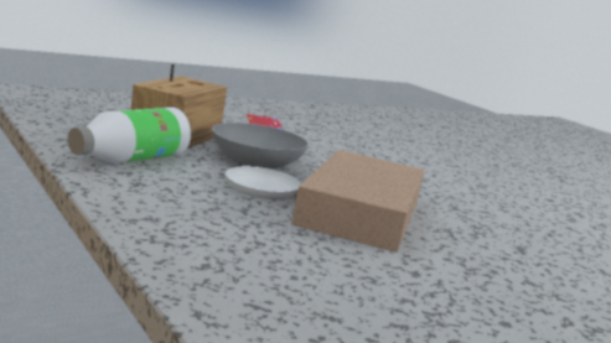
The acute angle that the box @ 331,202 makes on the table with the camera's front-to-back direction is 12 deg.
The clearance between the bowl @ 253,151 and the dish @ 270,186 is 2.0 cm.
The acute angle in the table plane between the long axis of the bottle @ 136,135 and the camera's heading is 34 deg.
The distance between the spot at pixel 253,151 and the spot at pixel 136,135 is 14.3 cm.
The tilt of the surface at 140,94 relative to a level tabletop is 90 deg.
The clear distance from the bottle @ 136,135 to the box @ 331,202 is 16.9 cm.
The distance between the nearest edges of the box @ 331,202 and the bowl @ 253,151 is 4.2 cm.
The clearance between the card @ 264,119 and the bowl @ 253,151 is 13.5 cm.
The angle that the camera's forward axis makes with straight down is 74 deg.
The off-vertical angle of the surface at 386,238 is 0 deg.
